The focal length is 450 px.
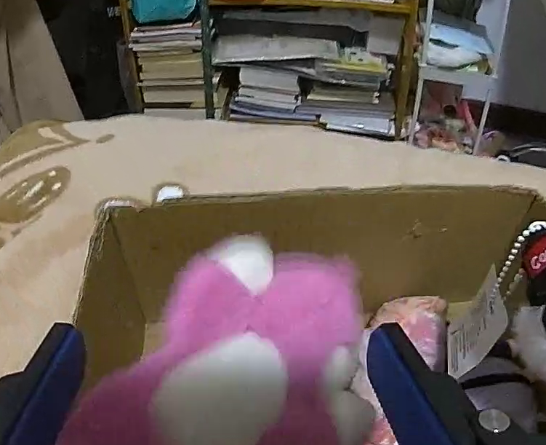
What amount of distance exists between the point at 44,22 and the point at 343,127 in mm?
769

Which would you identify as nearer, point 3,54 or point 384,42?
point 3,54

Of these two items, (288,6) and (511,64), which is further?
(511,64)

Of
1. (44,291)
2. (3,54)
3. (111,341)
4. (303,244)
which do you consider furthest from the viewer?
(3,54)

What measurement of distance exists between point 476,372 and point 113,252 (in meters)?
0.201

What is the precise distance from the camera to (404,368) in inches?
3.65

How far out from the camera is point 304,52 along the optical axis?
1022 millimetres

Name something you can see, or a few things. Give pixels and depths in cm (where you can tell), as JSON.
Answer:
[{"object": "pink bear", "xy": [232, 391]}, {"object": "cardboard box", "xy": [304, 231], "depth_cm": 23.4}]

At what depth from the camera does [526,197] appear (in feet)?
0.759

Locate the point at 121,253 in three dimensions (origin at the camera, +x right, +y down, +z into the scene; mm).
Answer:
(-79, 16, 227)

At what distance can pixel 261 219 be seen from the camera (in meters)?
0.225

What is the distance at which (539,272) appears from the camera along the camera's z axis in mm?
147

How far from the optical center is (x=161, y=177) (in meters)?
0.416

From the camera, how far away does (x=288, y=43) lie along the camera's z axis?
1.024 m

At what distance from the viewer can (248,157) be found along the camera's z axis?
0.446 m

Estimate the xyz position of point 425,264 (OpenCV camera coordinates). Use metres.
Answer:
(0.094, 0.026, 0.264)

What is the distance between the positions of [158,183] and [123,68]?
0.774 meters

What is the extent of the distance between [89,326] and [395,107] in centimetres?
103.5
